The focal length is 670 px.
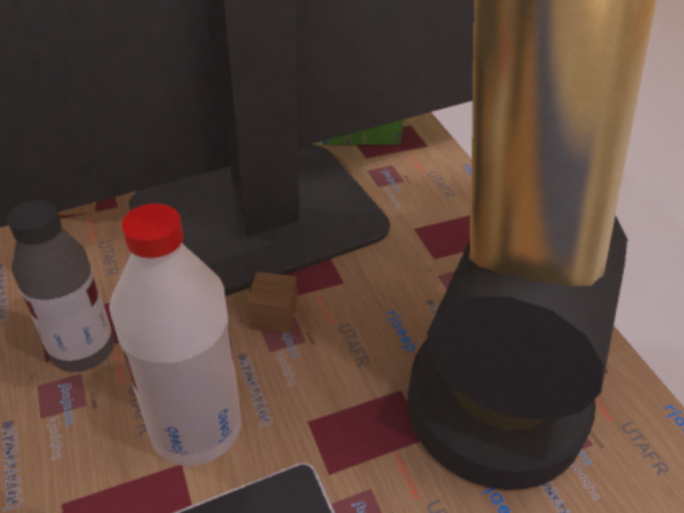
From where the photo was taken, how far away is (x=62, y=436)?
503 mm

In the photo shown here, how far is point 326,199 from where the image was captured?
2.258 feet

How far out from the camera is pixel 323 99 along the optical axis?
61.7 centimetres

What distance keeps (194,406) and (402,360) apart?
0.187 m

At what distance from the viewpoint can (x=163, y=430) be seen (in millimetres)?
458

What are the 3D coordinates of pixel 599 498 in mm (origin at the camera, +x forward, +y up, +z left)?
(471, -174, -185)

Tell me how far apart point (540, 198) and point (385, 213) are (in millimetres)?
362

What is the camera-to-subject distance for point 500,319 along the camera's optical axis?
377 mm

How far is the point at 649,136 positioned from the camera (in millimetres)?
2173

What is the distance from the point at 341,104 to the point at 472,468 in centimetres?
34.7

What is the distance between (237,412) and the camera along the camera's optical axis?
490 millimetres

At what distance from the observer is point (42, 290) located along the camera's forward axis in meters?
0.478

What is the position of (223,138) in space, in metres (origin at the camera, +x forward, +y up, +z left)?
(0.593, 0.103, 0.101)

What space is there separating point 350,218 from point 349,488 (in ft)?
0.914
